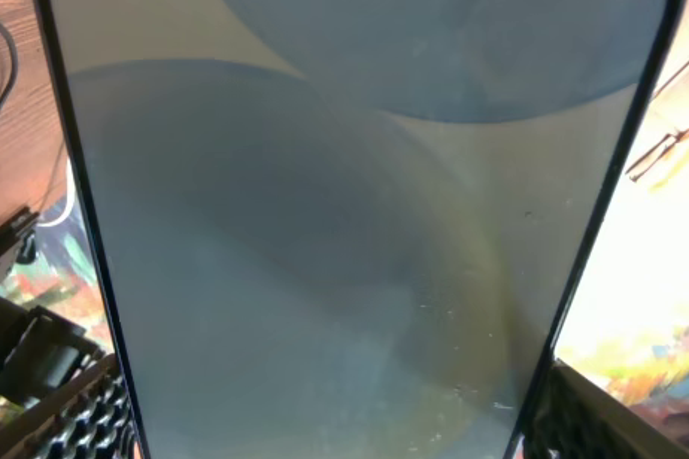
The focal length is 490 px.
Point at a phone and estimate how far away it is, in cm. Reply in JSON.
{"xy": [351, 105], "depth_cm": 6.3}
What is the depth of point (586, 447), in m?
0.078
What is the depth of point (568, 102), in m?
0.061
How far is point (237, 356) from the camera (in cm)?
8.2
